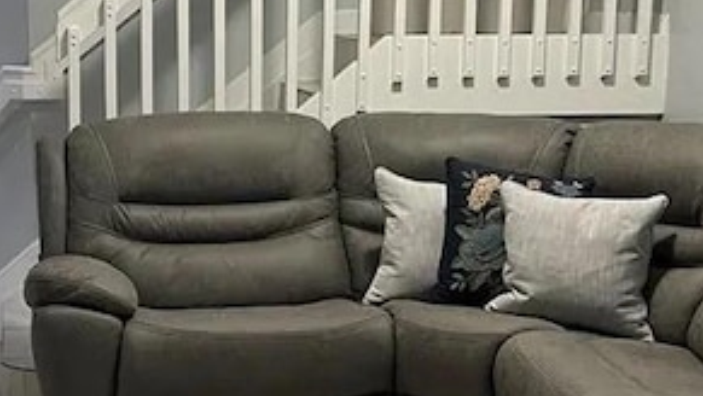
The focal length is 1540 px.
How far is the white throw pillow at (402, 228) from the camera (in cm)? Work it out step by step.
Edges: (389, 170), (379, 305)
Actual size: about 37.3 cm
Size in pixels = sqrt((389 - 379)^2 + (305 - 170)^2) = 135 px
Depth = focal length * actual size / size in pixels = 1540 * 37.3 / 135 = 425.5 cm
